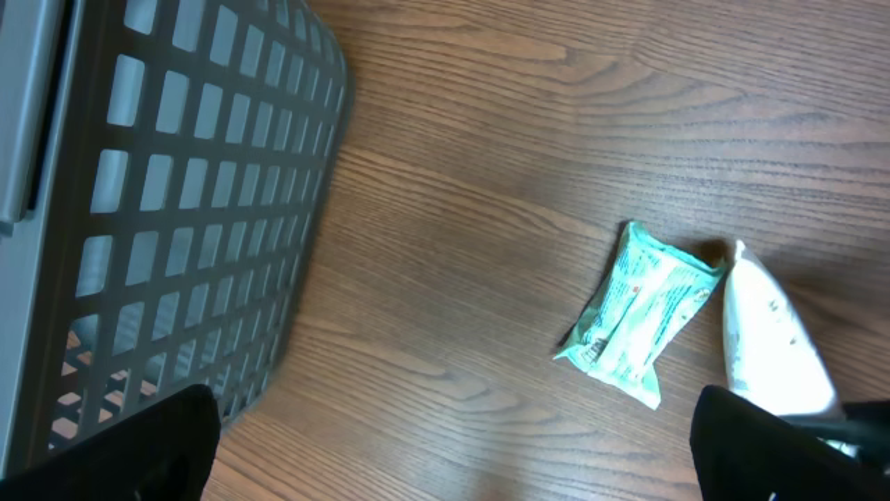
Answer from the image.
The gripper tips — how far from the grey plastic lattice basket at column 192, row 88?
The gap from the gripper tips to the grey plastic lattice basket at column 192, row 88 is around 0.188 m.

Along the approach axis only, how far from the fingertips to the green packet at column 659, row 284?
The remaining forward travel before the fingers are even with the green packet at column 659, row 284 is 0.224 m.

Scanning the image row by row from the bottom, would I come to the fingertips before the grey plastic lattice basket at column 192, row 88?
Yes.

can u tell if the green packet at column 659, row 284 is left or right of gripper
The green packet at column 659, row 284 is positioned to the gripper's right.

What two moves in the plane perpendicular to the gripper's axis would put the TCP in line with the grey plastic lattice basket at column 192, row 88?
In the end effector's frame, pointing the fingers straight at the grey plastic lattice basket at column 192, row 88 calls for a shift of 0.113 m to the left and 0.050 m up.

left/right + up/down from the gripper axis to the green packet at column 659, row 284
To line the gripper up with the green packet at column 659, row 284 in its own frame, it should move 0.161 m to the right and 0.099 m down.

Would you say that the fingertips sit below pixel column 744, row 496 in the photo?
No.

